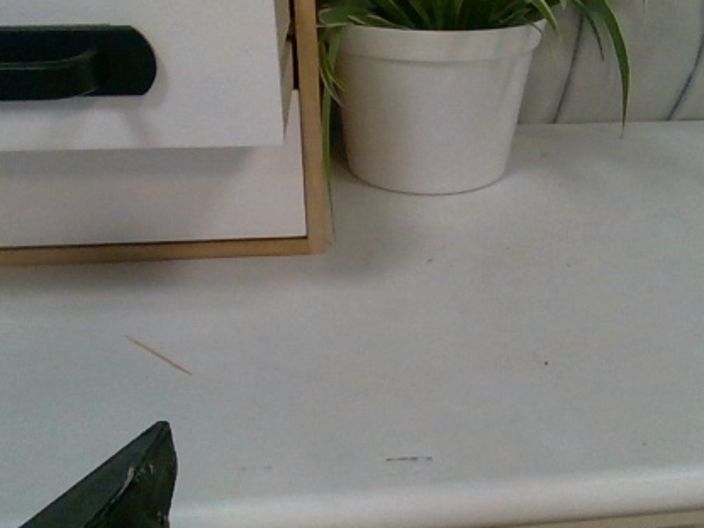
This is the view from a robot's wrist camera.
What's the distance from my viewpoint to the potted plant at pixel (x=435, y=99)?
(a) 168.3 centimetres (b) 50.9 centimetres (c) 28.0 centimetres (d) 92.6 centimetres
b
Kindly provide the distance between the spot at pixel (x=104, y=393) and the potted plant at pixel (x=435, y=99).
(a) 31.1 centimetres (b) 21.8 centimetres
a
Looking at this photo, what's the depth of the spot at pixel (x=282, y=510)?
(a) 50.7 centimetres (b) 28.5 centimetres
b
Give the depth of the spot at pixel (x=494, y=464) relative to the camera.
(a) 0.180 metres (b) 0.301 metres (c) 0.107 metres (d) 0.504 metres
b
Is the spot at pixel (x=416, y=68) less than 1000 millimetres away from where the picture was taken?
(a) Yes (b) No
a
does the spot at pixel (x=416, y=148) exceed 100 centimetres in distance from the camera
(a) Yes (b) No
b
